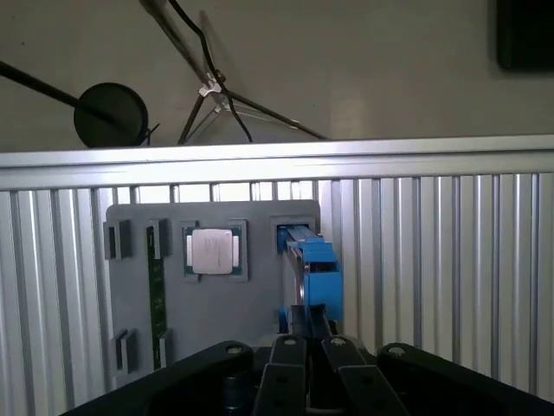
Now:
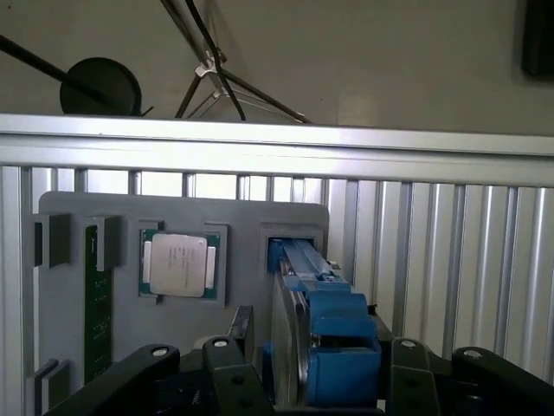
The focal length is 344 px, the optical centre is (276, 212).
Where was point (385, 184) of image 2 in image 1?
[360, 181]
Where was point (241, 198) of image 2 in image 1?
[254, 199]
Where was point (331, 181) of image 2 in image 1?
[319, 182]
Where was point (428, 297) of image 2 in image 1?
[399, 263]
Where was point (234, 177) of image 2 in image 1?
[247, 184]
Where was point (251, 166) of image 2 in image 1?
[259, 175]
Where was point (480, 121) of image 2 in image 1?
[462, 114]
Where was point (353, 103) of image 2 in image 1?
[343, 106]
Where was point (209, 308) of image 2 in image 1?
[236, 282]
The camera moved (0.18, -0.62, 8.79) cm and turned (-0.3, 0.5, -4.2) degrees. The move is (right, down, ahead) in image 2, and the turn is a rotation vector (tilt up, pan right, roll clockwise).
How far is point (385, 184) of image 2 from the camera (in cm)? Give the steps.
Match in image 1: (360, 181)
Lens distortion: small
Corrected for the turn = (360, 181) rotated by (0.3, -0.5, 4.2) degrees = (359, 185)
Shift in x = 359 - 385 = -26 px
Pixels from centre = 359 - 276 = 83 px
Depth = (focal length × move right - pixels from centre × move ahead) / shift = (344 × 0.18 - 83 × 8.79) / (-26) = (61.92 - 729.57) / (-26) = -667.65 / (-26) = 25.7 cm
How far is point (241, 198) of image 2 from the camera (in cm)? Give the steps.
Match in image 1: (254, 199)
Lens distortion: small
Corrected for the turn = (254, 199) rotated by (0.3, -0.5, 4.2) degrees = (252, 196)
Shift in x = 252 - 241 = 11 px
Pixels from centre = 252 - 276 = -24 px
Depth = (focal length × move right - pixels from centre × move ahead) / shift = (344 × 0.18 - (-24) × 8.79) / 11 = (61.92 - (-210.96)) / 11 = 272.88 / 11 = 24.8 cm
